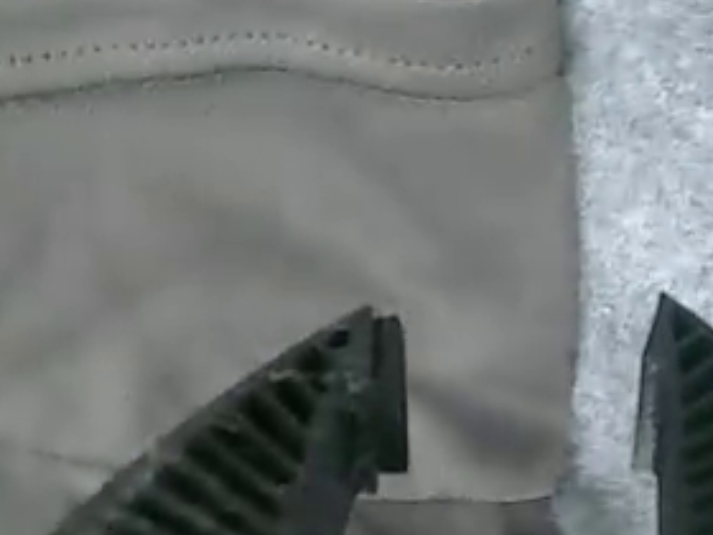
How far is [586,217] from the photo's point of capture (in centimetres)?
18.2

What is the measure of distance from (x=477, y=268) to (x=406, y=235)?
13 mm

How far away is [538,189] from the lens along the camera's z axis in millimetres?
180

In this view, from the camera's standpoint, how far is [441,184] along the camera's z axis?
180 millimetres

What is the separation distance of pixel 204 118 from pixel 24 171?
0.028 m

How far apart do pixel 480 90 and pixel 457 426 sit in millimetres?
63

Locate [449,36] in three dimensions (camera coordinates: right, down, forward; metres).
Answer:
(0.013, -0.033, 0.165)

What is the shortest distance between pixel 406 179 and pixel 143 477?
0.085 meters

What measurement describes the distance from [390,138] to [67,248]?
52mm

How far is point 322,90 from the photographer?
17.5cm

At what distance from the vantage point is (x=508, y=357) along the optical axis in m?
0.196

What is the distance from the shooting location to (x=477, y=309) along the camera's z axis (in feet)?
0.628

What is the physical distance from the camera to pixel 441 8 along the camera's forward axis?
0.534 feet

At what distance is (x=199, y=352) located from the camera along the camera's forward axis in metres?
0.188

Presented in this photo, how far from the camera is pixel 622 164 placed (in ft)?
0.577

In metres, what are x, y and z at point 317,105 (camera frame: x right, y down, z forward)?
(-0.006, -0.025, 0.176)

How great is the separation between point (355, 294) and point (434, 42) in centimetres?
4.5

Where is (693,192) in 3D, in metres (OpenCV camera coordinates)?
(0.053, -0.012, 0.177)
